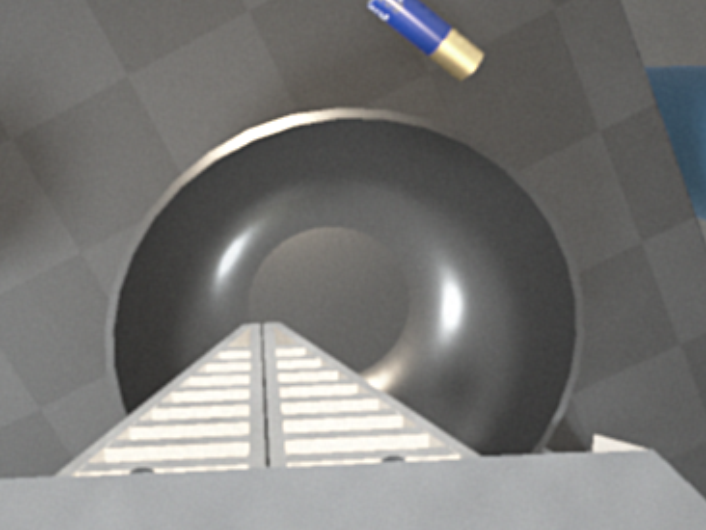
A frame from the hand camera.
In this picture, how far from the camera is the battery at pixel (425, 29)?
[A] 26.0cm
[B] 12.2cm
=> A
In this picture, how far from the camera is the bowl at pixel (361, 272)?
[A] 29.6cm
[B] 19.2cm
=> A
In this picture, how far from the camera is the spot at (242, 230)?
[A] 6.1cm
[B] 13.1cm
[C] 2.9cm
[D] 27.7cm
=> D
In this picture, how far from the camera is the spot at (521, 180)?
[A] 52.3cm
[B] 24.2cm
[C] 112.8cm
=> B
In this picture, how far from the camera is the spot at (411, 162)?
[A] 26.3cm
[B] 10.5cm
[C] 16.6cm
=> A
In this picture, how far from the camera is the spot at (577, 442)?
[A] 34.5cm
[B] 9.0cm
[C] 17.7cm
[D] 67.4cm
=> A
